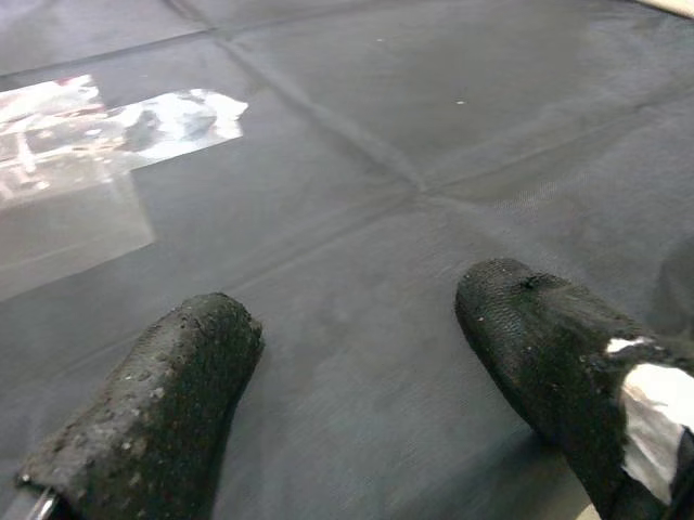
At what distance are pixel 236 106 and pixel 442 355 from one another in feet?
0.474

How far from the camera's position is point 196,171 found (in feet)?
0.522

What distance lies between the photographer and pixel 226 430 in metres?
0.088

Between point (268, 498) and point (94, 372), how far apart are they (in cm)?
5.4

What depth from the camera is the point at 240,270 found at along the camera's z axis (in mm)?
126

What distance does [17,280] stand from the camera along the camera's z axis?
0.125m

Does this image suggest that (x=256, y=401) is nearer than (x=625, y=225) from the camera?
Yes

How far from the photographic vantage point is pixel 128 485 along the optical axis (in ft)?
0.184

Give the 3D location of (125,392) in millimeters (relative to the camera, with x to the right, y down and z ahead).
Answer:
(-32, 18, 62)

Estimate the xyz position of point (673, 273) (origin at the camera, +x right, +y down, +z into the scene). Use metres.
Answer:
(0.089, 0.003, 0.121)

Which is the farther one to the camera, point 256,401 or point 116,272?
point 116,272

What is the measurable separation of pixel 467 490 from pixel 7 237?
0.491 feet

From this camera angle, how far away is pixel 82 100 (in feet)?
0.647

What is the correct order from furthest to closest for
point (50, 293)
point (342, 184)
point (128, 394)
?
point (342, 184) → point (50, 293) → point (128, 394)

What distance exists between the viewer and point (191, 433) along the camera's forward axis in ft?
0.230

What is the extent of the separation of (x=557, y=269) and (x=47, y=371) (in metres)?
0.134

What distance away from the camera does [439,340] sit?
106 mm

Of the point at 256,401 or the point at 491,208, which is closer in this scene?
the point at 256,401

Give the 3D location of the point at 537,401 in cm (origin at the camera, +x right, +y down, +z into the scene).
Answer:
(3.3, 2.4, 7.7)

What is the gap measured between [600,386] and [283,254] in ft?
0.293

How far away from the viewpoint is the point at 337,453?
85 mm

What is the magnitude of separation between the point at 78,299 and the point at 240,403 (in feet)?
0.199

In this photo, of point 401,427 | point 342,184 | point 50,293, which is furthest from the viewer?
point 342,184
